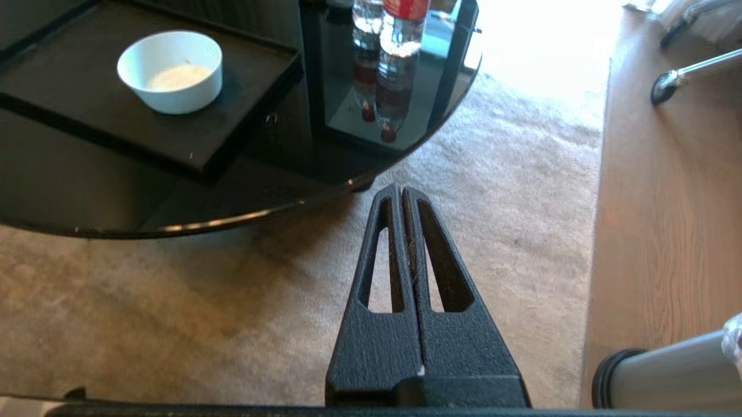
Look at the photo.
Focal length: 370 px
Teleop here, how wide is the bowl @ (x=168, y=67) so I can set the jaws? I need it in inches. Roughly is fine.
5 inches.
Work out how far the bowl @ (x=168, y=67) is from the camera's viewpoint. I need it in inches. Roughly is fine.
20 inches.
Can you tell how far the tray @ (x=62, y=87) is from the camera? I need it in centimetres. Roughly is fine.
48 centimetres.
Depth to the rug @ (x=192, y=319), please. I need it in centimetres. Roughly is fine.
76 centimetres.
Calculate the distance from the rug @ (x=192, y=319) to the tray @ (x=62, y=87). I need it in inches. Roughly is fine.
19 inches.
